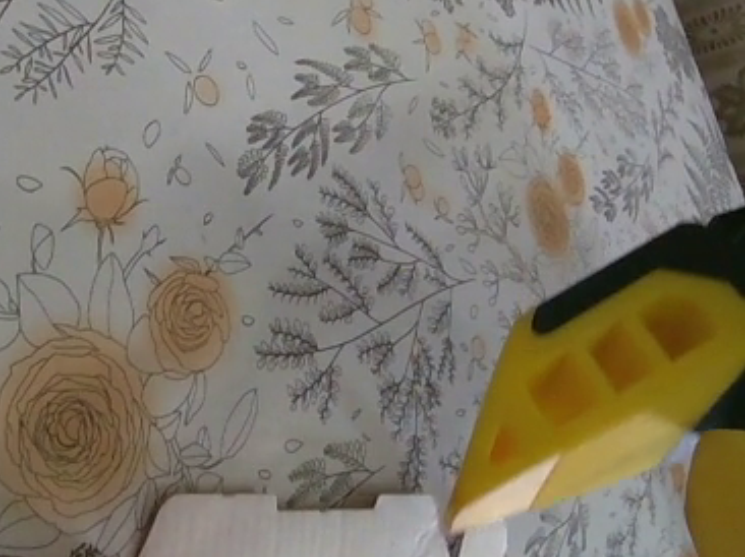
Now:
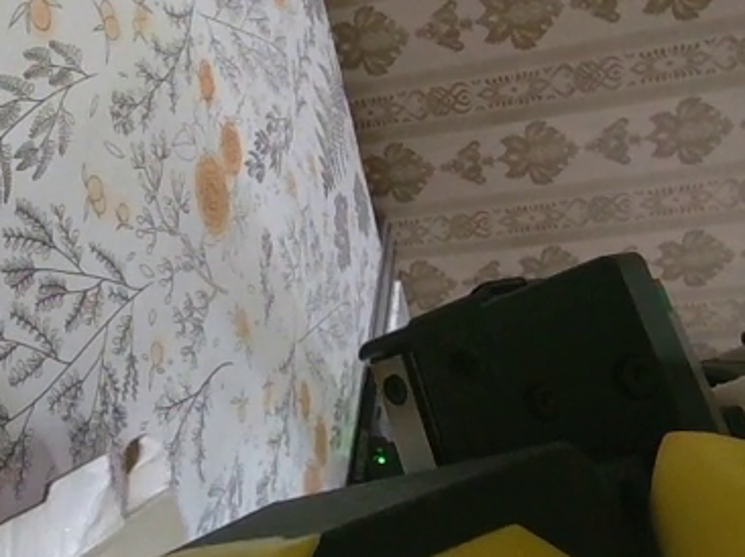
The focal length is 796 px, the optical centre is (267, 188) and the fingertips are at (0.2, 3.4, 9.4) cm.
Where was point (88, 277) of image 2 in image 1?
[403, 252]
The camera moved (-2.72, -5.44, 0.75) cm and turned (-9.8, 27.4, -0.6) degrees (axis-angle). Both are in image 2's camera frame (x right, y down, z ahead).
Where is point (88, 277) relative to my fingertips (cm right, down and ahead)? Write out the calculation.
Match in image 1: (403, 252)
Lens distortion: small
Without the rotation = (403, 252) rotated by (9.8, -27.4, 0.6) degrees = (12, 112)
Shift in y = 112 − 277 = -165 px
Pixels from centre = 112 − 188 = -76 px
Depth = (focal length × move down − pixels from centre × move ahead) / shift = (796 × (-5.44) − (-76) × 0.75) / (-165) = (-4330.24 − (-57)) / (-165) = -4273.24 / (-165) = 25.9 cm
Right of the camera = (x − centre x) × depth / focal length = (88 − 267) × 25.9 / 796 = -5.8 cm
Down from the camera = (y − centre y) × depth / focal length = (277 − 188) × 25.9 / 796 = 2.9 cm
From the fingertips = (right, down, depth) − fingertips = (-5.8, 2.9, 25.9) − (0.2, 3.4, 9.4) = (-6.0, -0.5, 16.5) cm
Would the fingertips close on that exact spot? no
